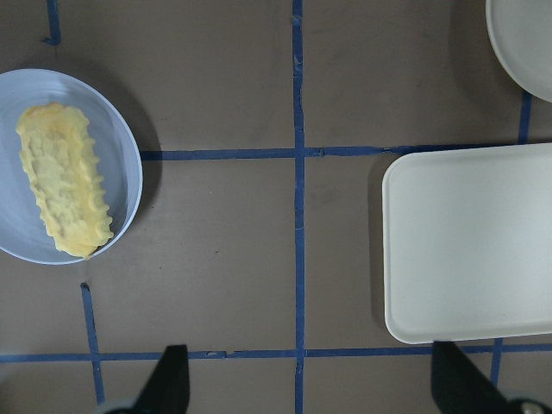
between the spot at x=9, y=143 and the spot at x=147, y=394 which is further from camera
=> The spot at x=9, y=143.
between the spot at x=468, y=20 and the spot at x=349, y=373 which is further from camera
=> The spot at x=349, y=373.
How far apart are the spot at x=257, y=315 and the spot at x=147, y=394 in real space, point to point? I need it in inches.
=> Roughly 14.4in.
